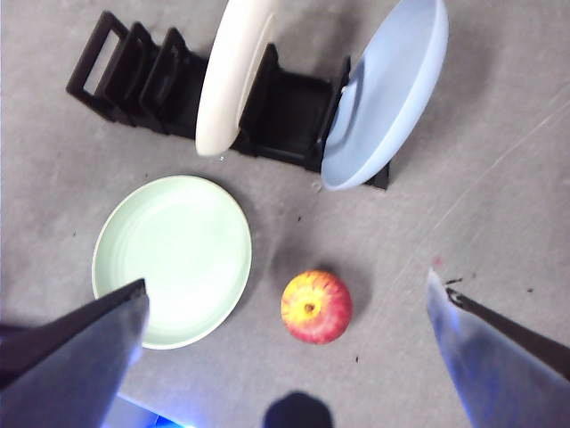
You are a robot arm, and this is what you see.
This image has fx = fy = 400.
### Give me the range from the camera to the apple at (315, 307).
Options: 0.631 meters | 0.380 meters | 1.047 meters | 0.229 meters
0.380 meters

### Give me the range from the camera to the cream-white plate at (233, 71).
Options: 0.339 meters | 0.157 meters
0.339 meters

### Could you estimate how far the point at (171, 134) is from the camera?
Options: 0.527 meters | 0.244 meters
0.527 meters

